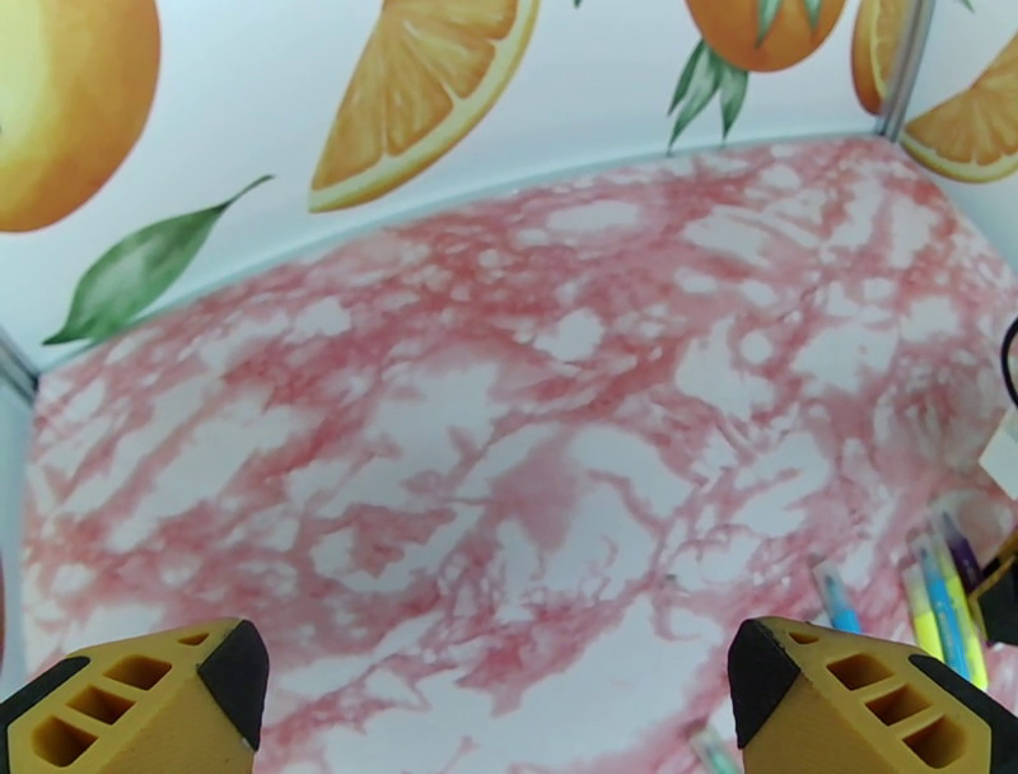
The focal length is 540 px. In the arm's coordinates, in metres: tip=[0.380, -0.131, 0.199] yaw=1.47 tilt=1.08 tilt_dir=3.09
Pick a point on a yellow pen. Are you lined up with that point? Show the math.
Yellow pen: pixel (924, 621)
Where the gripper would land, going straight down: (528, 695)
Offset right in the picture ≈ 0.258 m
Offset up in the picture ≈ 0.000 m
Picture right, in the arm's axes = (cos(yaw), sin(yaw)) = (cos(1.47), sin(1.47)) = (0.101, 0.995)
Picture up, in the arm's axes = (-sin(yaw), cos(yaw)) = (-0.995, 0.101)
Move = offset right * picture right + offset up * picture up = 0.258 * (0.101, 0.995) + 0.000 * (-0.995, 0.101) = (0.026, 0.257) m
Goal = tip + move = (0.380, -0.131) + (0.026, 0.257) = (0.406, 0.126) m
Distance to move = sqrt(0.026^2 + 0.257^2) = 0.258 m
Lined up (within 0.02 m)? 0.258 >= 0.02, so no
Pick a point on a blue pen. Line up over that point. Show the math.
Blue pen: pixel (928, 568)
Where the gripper would land, going straight down: (528, 695)
Offset right in the picture ≈ 0.268 m
Offset up in the picture ≈ 0.034 m
Picture right, in the arm's axes = (cos(yaw), sin(yaw)) = (cos(1.47), sin(1.47)) = (0.101, 0.995)
Picture up, in the arm's axes = (-sin(yaw), cos(yaw)) = (-0.995, 0.101)
Move = offset right * picture right + offset up * picture up = 0.268 * (0.101, 0.995) + 0.034 * (-0.995, 0.101) = (-0.007, 0.270) m
Goal = tip + move = (0.380, -0.131) + (-0.007, 0.270) = (0.373, 0.139) m
Distance to move = sqrt((-0.007)^2 + 0.270^2) = 0.270 m
Lined up to begin with (within 0.02 m)? 0.270 >= 0.02, so no
